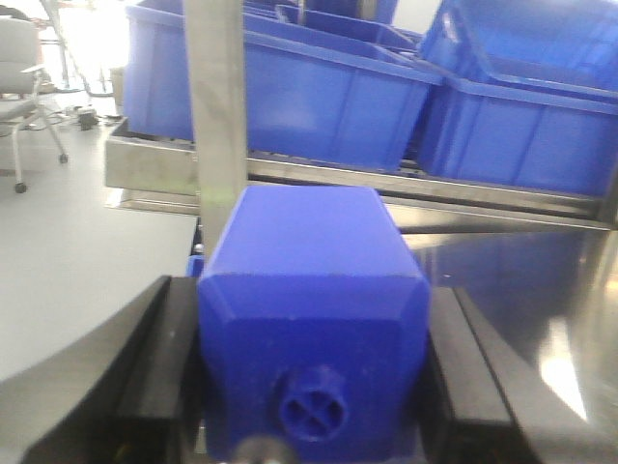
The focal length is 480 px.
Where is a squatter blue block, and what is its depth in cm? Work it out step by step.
Location: (309, 291)
Opposite edges: (199, 321), (428, 327)
Size in pixels = √((428 - 199)² + (327 - 321)²) = 229 px
Physical size ≈ 4.1 cm
Distance = focal length · physical size / size in pixels = 480 · 4.1 / 229 = 8.6 cm
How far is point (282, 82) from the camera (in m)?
0.696
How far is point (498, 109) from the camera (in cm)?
71.2
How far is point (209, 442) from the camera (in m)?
0.096
